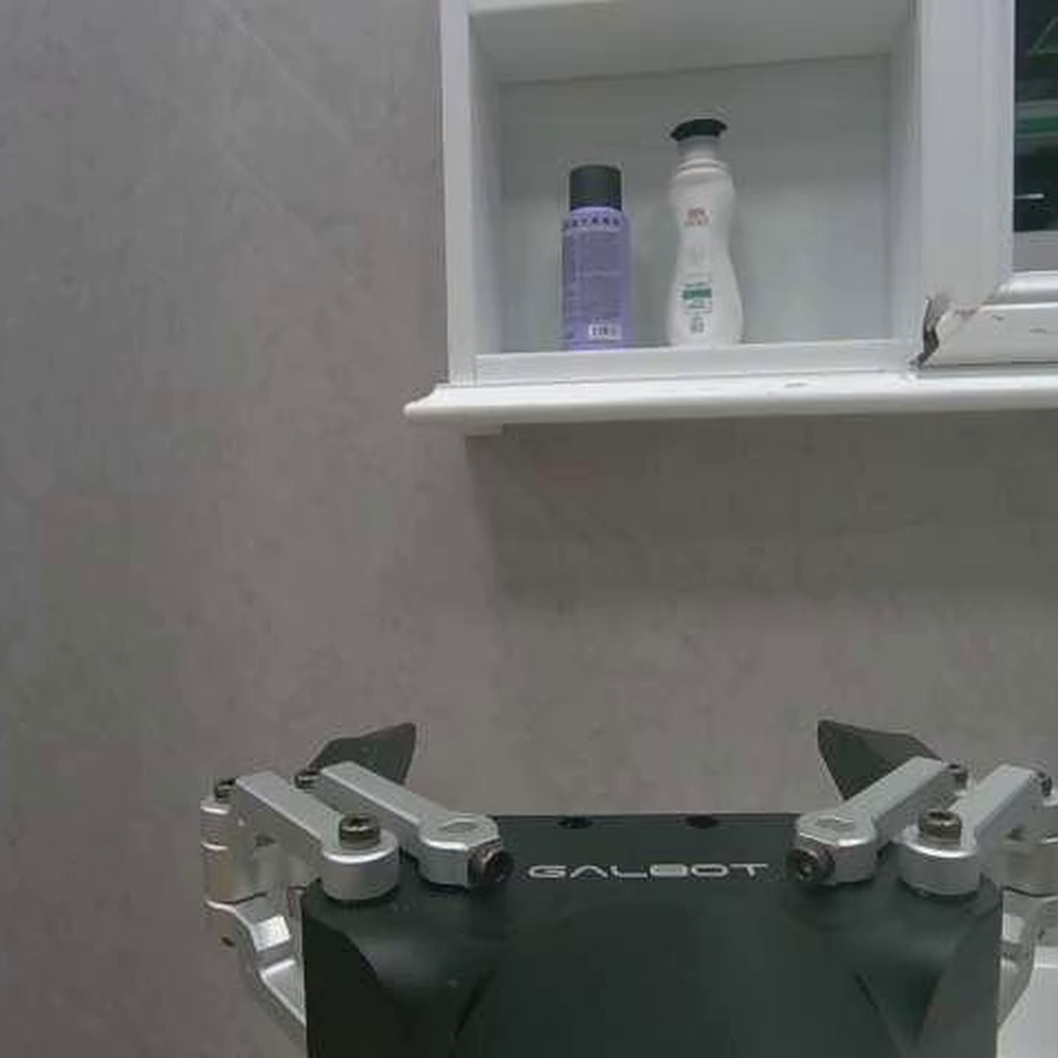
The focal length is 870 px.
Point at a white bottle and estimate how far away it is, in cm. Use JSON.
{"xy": [706, 303], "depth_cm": 54.6}
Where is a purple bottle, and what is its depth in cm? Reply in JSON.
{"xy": [594, 230], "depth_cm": 55.4}
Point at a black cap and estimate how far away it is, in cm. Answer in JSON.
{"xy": [594, 181], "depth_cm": 55.8}
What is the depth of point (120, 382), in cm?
66.0
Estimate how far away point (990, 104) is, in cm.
49.7
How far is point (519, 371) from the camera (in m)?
0.55
